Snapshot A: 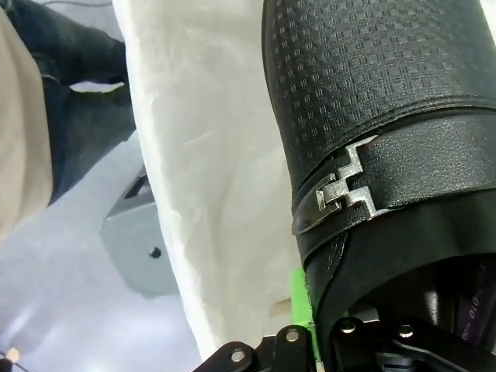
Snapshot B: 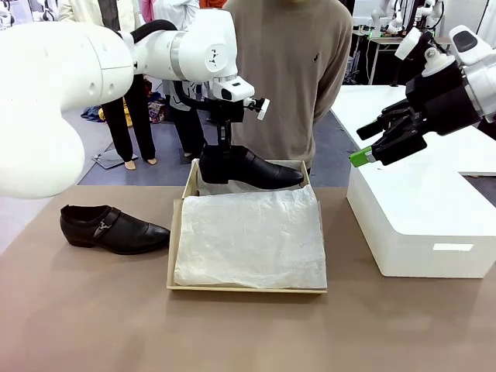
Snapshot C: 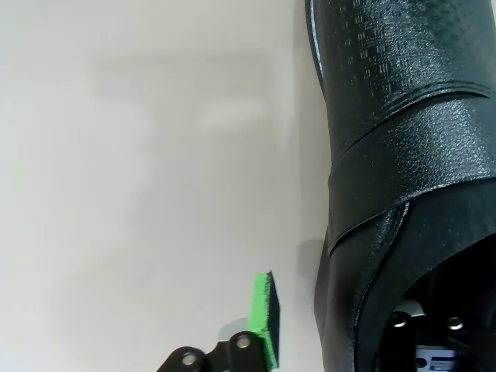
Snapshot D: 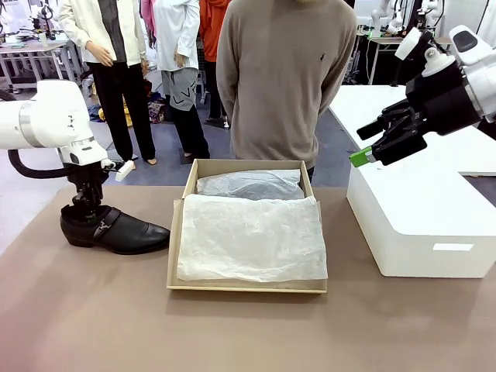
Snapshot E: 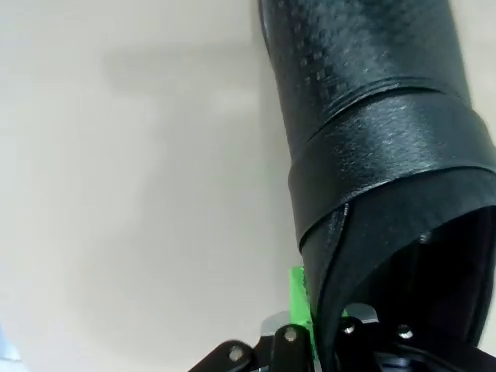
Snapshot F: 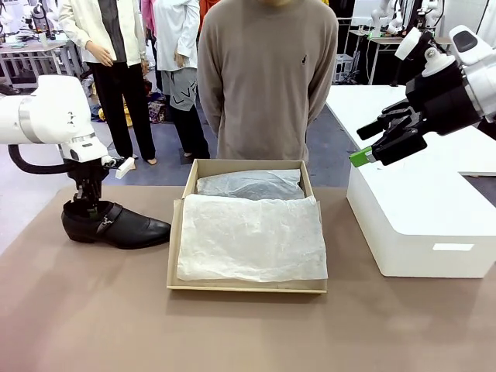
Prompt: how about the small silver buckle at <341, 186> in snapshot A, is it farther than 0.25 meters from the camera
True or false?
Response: False.

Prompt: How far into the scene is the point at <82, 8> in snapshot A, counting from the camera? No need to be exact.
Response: 1.04 meters.

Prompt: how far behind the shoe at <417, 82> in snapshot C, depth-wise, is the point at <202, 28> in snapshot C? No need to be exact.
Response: 0.06 meters.

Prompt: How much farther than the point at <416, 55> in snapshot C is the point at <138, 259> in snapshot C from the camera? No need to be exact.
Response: 0.08 meters.

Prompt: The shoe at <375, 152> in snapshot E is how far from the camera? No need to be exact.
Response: 0.09 meters.

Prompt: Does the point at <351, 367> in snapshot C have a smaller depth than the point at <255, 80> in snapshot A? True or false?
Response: True.

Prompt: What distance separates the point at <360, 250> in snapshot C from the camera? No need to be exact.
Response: 0.09 meters.

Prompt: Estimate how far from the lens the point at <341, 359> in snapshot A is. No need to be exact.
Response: 0.09 meters.

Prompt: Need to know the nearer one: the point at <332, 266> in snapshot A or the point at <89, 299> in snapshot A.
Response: The point at <332, 266> in snapshot A.

